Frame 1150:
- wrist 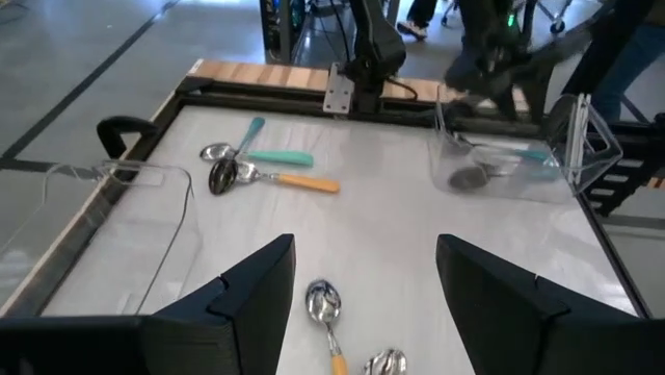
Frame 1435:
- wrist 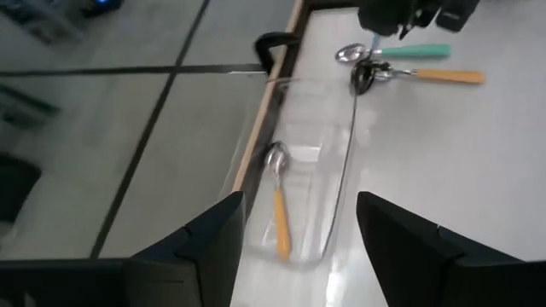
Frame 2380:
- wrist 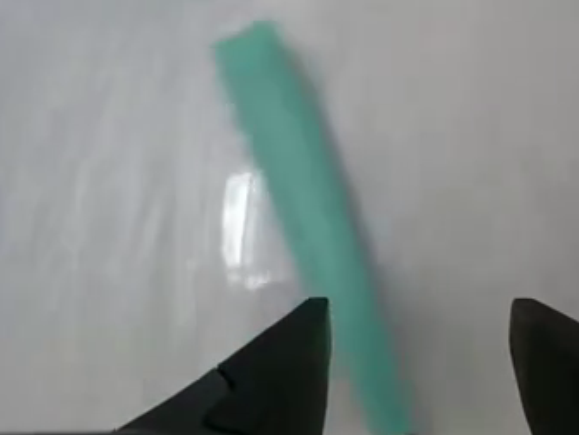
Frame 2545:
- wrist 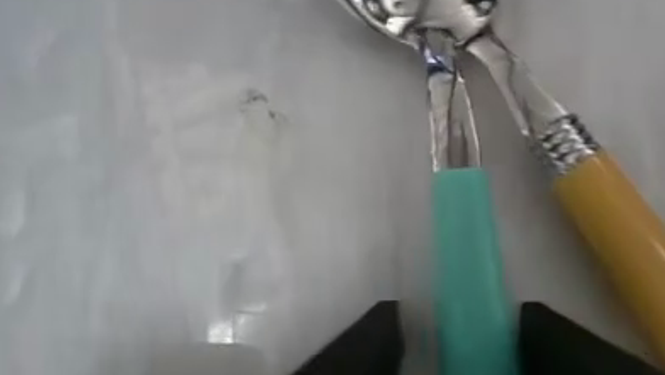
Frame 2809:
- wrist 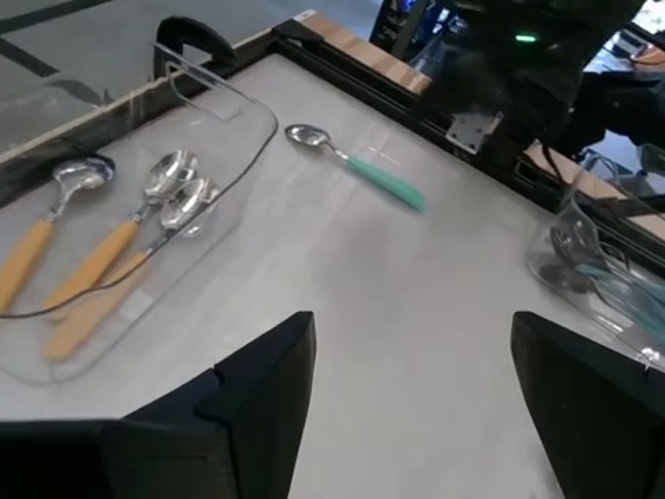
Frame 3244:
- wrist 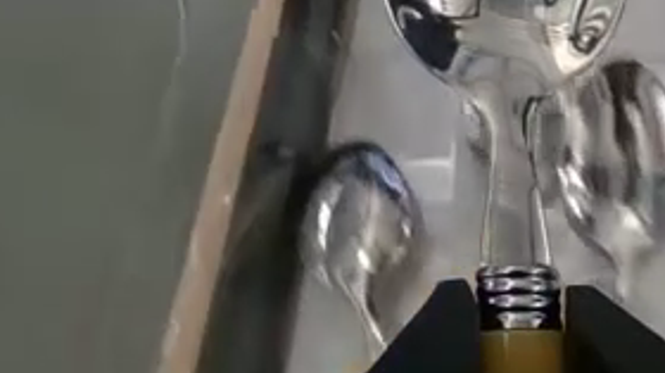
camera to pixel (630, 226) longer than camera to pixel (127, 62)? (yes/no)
No.
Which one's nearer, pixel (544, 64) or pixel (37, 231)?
Pixel (544, 64).
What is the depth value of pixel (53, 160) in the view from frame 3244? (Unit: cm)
122.7 cm.
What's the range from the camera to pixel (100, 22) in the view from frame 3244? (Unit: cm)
130.9 cm.
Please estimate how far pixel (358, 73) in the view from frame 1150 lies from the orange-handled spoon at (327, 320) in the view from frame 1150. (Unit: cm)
42.4 cm.
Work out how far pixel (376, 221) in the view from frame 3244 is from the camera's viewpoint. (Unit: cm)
27.0 cm.
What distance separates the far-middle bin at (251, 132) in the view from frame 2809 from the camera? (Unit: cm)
54.7 cm.
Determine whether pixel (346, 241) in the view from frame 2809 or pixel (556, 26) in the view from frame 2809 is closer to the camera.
Pixel (556, 26) in the view from frame 2809.
